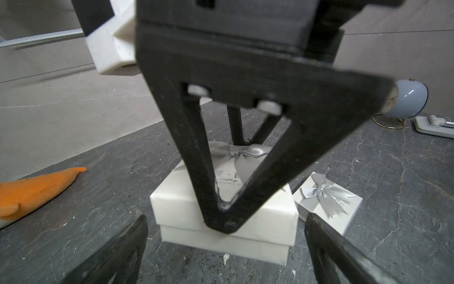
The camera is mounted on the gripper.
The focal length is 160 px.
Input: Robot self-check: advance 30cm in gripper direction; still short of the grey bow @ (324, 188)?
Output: no
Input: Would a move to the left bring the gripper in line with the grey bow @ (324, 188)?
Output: no
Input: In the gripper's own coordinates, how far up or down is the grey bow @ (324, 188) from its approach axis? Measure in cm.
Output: down 9.8
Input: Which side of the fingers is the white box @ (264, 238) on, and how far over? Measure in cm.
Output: right 1.9
